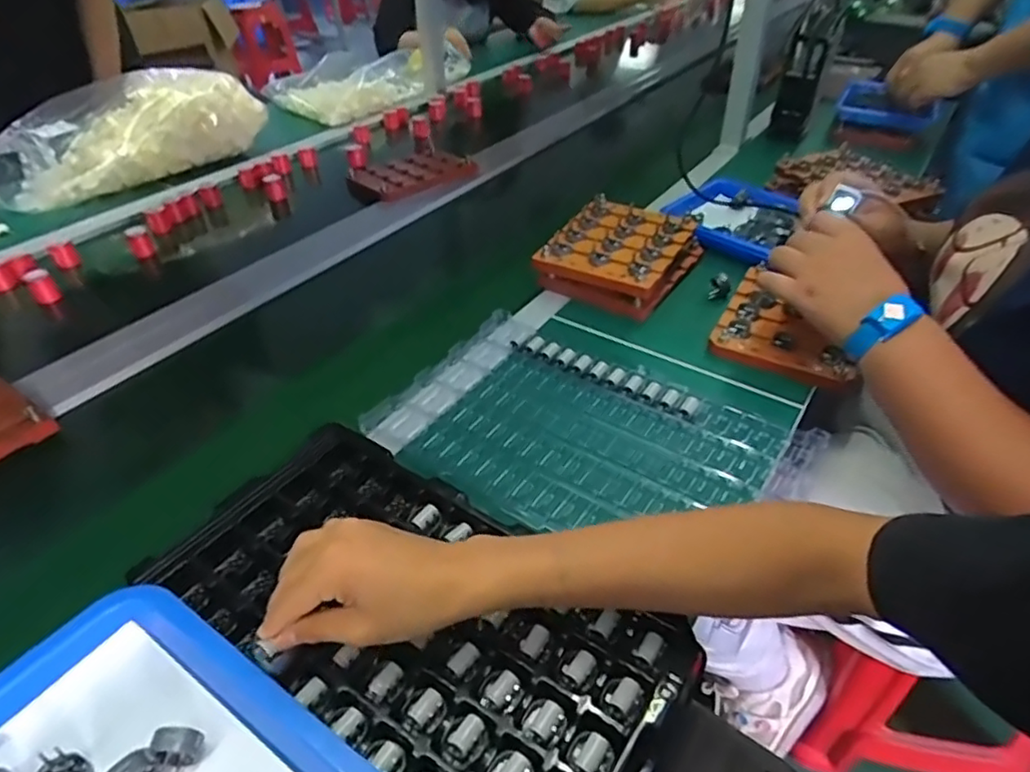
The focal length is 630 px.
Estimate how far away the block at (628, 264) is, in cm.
80.4
